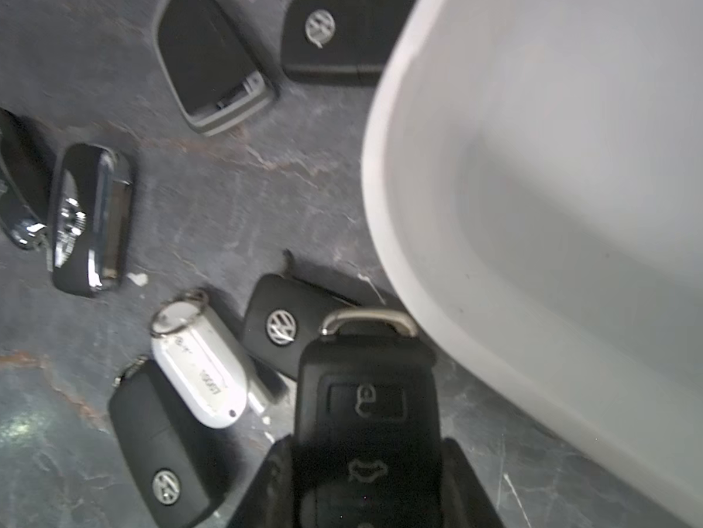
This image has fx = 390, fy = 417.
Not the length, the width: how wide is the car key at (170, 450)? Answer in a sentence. The real-world width of the car key at (170, 450) is close to 3.5 centimetres.
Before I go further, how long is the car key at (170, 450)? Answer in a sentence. The longest side of the car key at (170, 450) is approximately 6.6 centimetres.
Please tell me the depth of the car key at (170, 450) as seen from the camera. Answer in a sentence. From the viewpoint of this photo, the car key at (170, 450) is 15.9 centimetres away.
